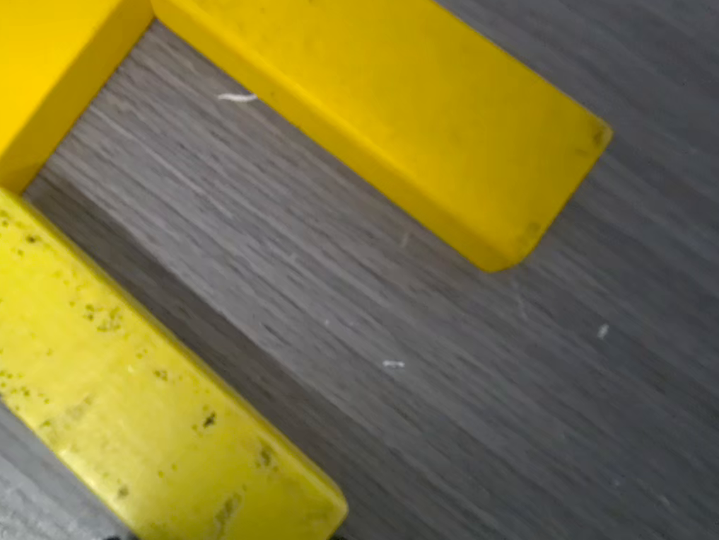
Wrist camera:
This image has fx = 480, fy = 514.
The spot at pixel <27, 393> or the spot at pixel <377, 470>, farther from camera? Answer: The spot at pixel <377, 470> sits farther back.
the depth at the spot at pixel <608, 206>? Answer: Around 11.6 cm.
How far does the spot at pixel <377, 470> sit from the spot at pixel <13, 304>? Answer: Estimated: 7.9 cm.
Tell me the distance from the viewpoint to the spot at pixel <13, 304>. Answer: It's about 7.7 cm away.
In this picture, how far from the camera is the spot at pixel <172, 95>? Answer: The depth is 10.2 cm.
